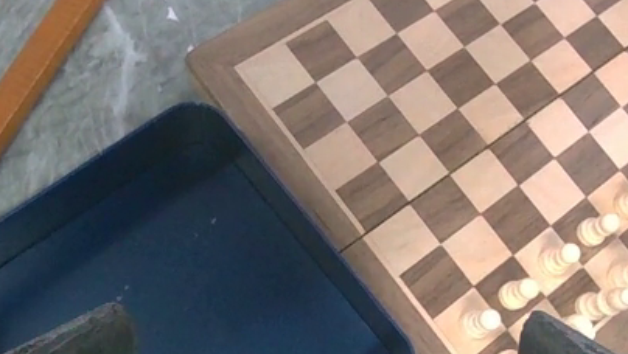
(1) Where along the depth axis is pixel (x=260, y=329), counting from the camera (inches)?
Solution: 14.4 inches
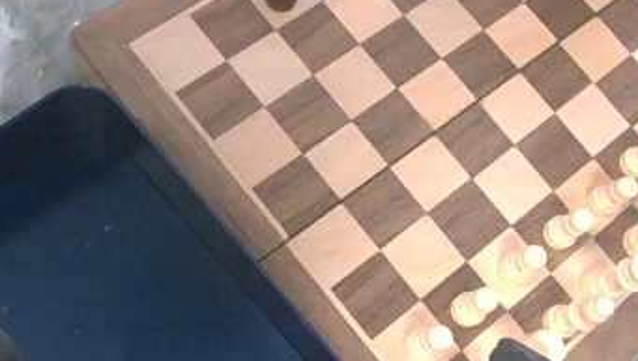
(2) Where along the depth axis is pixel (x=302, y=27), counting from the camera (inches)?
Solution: 16.3 inches
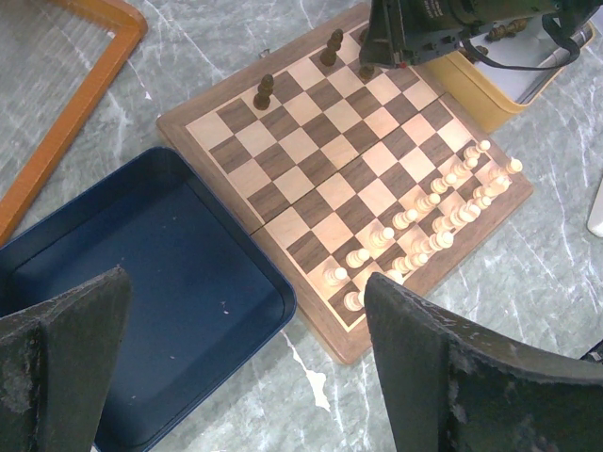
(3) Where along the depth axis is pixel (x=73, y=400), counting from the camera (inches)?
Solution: 3.9 inches
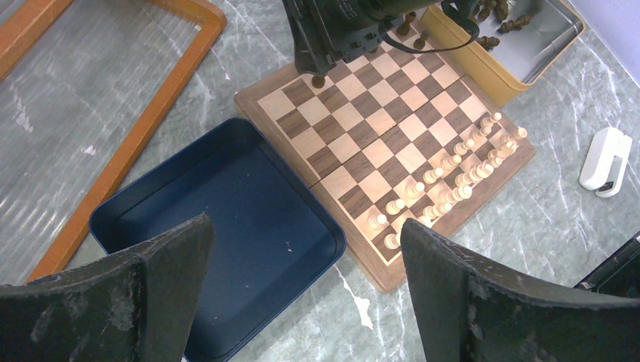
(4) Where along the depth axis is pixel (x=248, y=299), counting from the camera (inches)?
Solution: 13.7 inches
